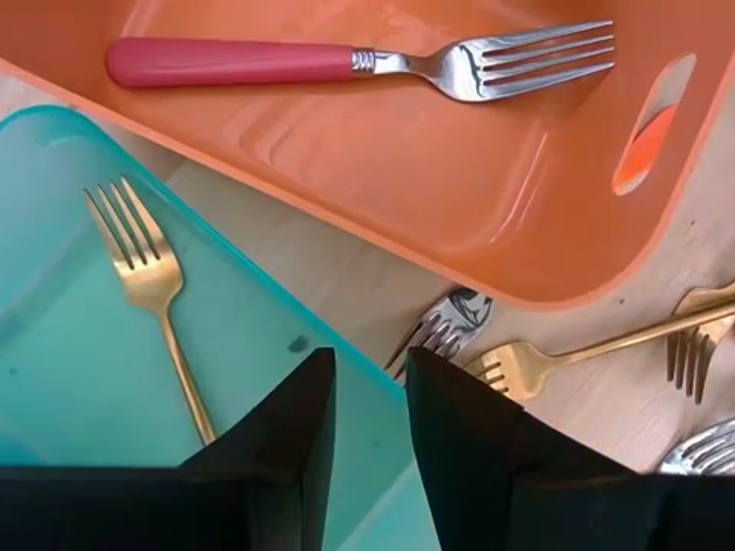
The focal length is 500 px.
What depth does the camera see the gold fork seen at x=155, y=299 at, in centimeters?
The gold fork seen at x=155, y=299 sits about 19.4cm away.
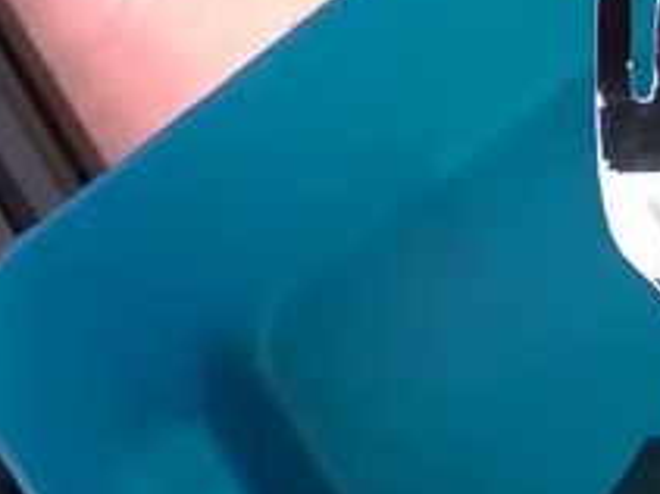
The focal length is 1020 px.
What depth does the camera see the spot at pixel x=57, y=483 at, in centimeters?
The spot at pixel x=57, y=483 sits about 16.5cm away.
